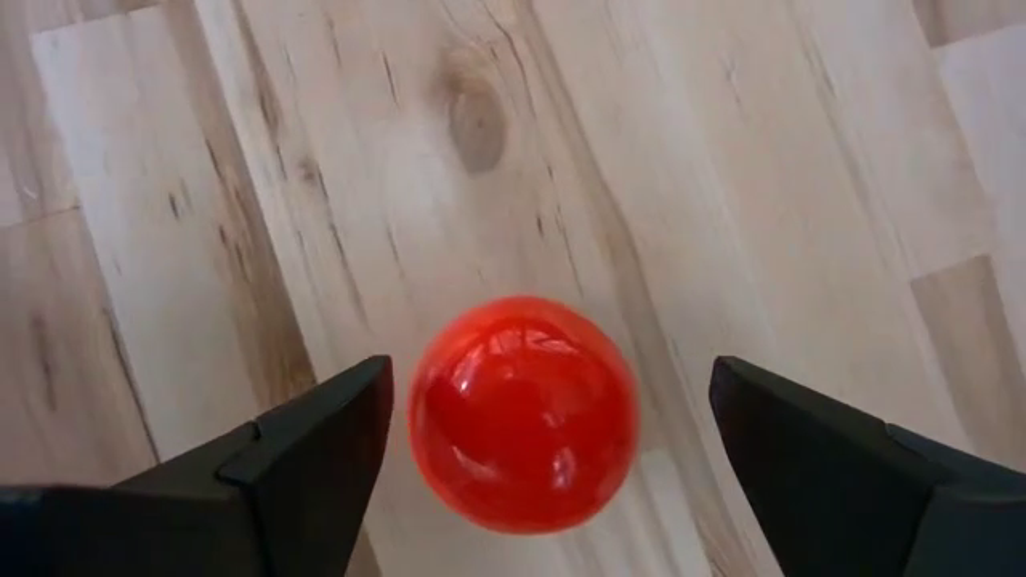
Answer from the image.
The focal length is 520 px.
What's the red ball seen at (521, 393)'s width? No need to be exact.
Roughly 2 inches.
